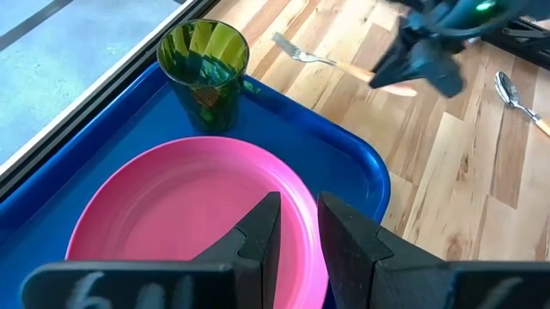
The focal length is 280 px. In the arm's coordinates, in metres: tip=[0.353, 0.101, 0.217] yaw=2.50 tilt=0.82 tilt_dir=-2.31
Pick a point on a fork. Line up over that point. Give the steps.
Fork: pixel (320, 58)
Where the gripper would land: (265, 265)
Error right in the picture: about 0.080 m
Error up in the picture: about 0.309 m
Picture right, in the arm's axes = (cos(yaw), sin(yaw)) = (cos(2.50), sin(2.50)) = (-0.801, 0.598)
Picture up, in the arm's axes = (-sin(yaw), cos(yaw)) = (-0.598, -0.801)
Move = error right * picture right + error up * picture up = 0.080 * (-0.801, 0.598) + 0.309 * (-0.598, -0.801) = (-0.249, -0.200) m
New position = tip + move = (0.353, 0.101) + (-0.249, -0.200) = (0.104, -0.099) m
Length of the move = sqrt((-0.249)^2 + (-0.200)^2) = 0.319 m
Lined up before the move (within 0.02 m)? 0.319 >= 0.02, so no
